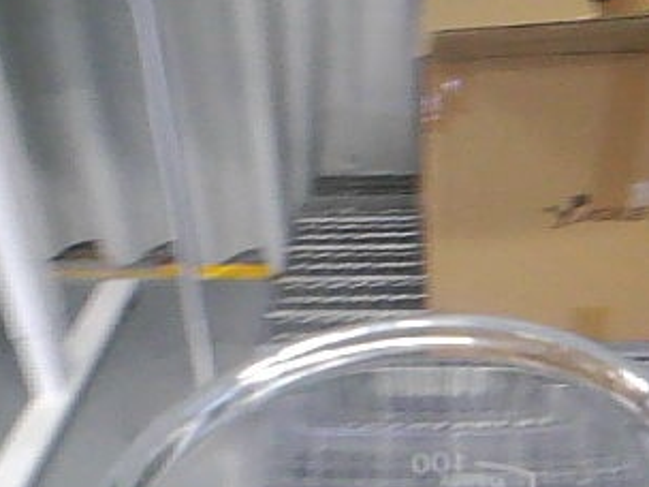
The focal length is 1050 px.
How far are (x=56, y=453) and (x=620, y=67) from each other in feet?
3.509

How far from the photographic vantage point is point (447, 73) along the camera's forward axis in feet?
4.351

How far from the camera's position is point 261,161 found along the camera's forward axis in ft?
6.623

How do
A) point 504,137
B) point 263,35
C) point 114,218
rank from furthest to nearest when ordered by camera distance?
point 114,218
point 263,35
point 504,137

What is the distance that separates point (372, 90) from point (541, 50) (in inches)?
33.22

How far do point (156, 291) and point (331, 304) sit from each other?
0.578 m

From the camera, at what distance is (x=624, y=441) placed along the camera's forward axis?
4.91 inches

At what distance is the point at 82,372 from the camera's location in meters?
1.884

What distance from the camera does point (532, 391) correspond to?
13.2 centimetres

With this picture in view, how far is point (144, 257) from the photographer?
221.5cm

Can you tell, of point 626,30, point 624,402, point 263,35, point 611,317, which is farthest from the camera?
point 263,35

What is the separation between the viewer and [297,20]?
196.4 cm

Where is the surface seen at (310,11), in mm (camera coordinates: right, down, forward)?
(-23, -422, 1972)

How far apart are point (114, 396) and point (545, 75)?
96.3 cm

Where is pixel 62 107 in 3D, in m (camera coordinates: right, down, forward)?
(-0.486, -0.252, 2.074)

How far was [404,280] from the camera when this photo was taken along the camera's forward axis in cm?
171.4

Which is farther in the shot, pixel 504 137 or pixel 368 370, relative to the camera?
pixel 504 137

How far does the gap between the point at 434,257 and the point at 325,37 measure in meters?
0.731

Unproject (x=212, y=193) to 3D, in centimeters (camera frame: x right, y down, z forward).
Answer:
(-21.9, -9.8, 212.4)

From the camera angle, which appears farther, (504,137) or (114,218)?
(114,218)

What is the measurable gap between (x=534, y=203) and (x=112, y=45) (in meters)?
0.955

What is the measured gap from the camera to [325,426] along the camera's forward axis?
5.52 inches
